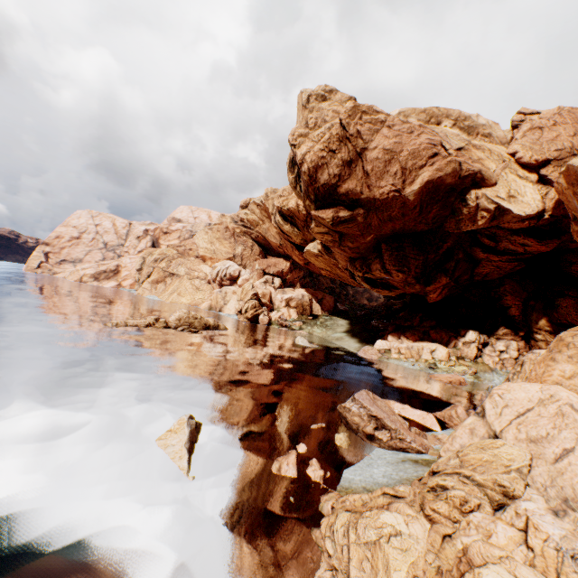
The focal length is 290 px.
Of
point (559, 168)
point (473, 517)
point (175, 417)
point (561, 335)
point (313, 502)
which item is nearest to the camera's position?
point (473, 517)

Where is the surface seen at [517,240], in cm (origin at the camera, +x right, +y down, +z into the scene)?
(2927, -620, 3709)

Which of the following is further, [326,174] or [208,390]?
[326,174]

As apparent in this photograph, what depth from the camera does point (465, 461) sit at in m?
8.49

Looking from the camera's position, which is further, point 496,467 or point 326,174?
point 326,174

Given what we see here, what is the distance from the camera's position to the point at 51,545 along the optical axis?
296 inches

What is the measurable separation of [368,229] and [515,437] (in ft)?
110

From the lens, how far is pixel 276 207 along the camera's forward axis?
62344mm

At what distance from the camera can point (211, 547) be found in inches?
322

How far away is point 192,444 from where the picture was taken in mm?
12688

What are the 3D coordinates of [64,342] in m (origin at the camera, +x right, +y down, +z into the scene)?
(-19.49, 4.67, 25.09)

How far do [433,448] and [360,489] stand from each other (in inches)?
250

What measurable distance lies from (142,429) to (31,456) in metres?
3.99

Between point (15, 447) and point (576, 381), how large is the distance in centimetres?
2111

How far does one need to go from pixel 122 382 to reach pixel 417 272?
127 ft

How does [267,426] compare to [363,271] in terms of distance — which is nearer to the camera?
[267,426]

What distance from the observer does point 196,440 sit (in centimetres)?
1334

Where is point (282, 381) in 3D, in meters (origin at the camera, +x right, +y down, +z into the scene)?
(-0.58, 7.89, 24.62)

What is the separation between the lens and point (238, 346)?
117 ft

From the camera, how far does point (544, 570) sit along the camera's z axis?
6.00 metres

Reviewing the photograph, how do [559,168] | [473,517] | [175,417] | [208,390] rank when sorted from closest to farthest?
[473,517] → [175,417] → [208,390] → [559,168]

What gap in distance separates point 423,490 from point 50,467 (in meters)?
12.5

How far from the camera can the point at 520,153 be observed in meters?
35.8
